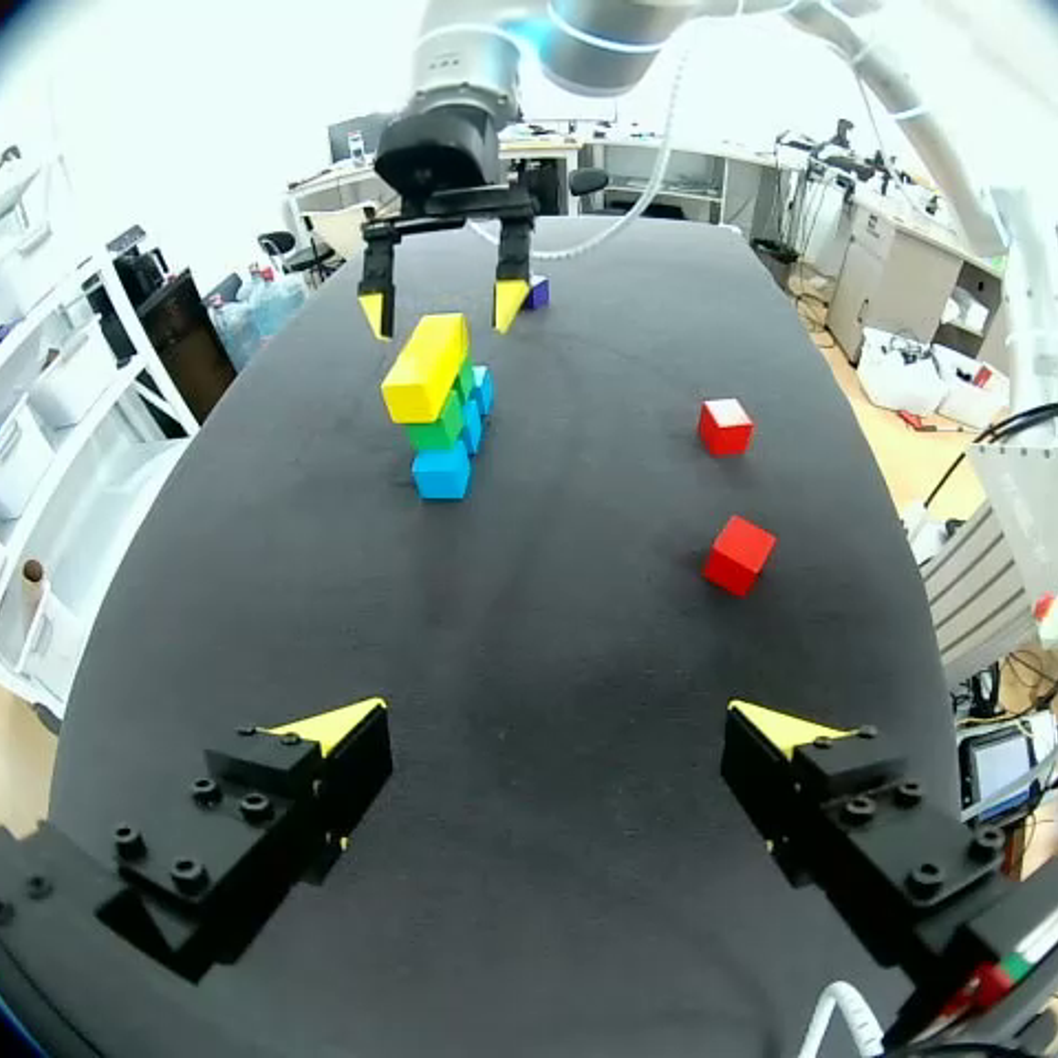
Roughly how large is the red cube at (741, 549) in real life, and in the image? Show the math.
True size ≈ 4.2 cm
Opposite edges: (720, 587), (755, 525)
Size in the image = √((755 − 720)² + (587 − 525)²) = 71 px
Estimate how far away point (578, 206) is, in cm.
198.4
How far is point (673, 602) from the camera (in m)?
0.266
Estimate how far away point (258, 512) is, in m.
0.322
